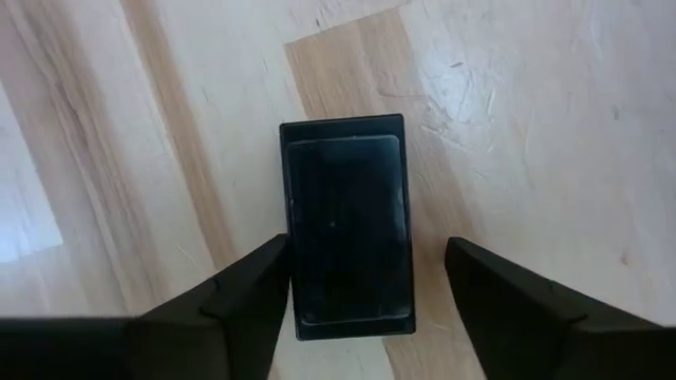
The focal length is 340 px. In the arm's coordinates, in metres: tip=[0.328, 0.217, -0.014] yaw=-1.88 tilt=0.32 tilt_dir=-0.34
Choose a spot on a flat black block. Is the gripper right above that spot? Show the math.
Flat black block: pixel (349, 223)
Going straight down, the gripper lands at: (372, 250)
Error right in the image ≈ -0.008 m
Error up in the image ≈ 0.012 m
Image right, in the arm's axes = (cos(yaw), sin(yaw)) = (cos(-1.88), sin(-1.88)) = (-0.304, -0.953)
Image up, in the arm's axes = (-sin(yaw), cos(yaw)) = (0.953, -0.304)
Move = error right · image right + error up · image up = -0.008 · (-0.304, -0.953) + 0.012 · (0.953, -0.304) = (0.014, 0.004) m
New position = tip + move = (0.328, 0.217) + (0.014, 0.004) = (0.342, 0.221) m
Length of the move = √(0.014² + 0.004²) = 0.015 m
Lined up (within 0.02 m)? 0.015 < 0.02, so yes
